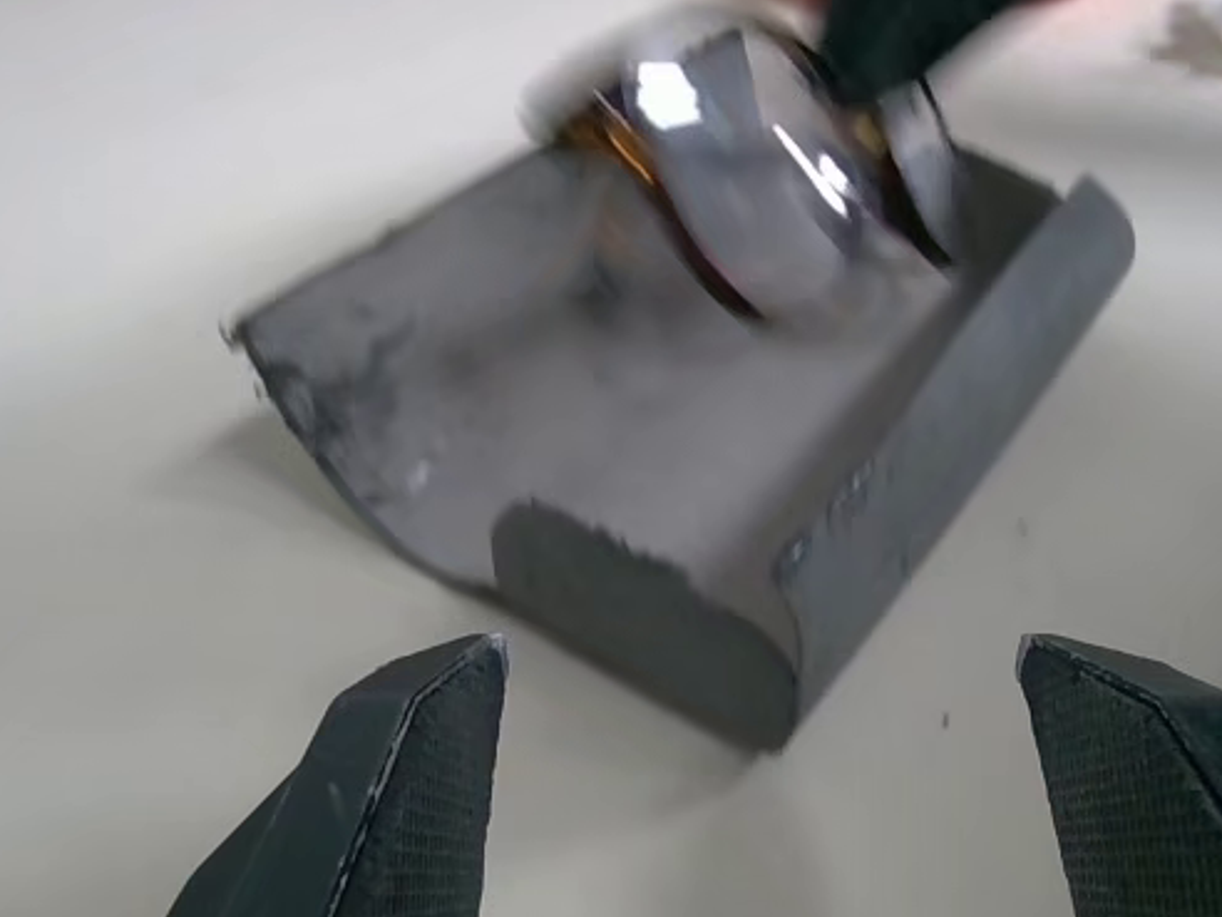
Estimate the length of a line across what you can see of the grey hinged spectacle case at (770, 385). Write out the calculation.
True span ~ 10.8 cm
Edge pixels: (486, 176), (952, 519)
Span in pixels = sqrt((952 - 486)**2 + (519 - 176)**2) = 579 px
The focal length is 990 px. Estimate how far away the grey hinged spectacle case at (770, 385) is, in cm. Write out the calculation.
Distance from the camera = focal length * true span / span in pixels = 990 * 10.8 / 579 = 18.5 cm
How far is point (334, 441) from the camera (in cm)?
18.2
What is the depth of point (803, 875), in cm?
12.8
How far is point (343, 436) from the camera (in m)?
0.183
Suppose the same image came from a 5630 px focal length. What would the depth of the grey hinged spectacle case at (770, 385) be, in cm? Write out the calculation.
Distance from the camera = focal length * true span / span in pixels = 5630 * 10.8 / 579 = 105.0 cm
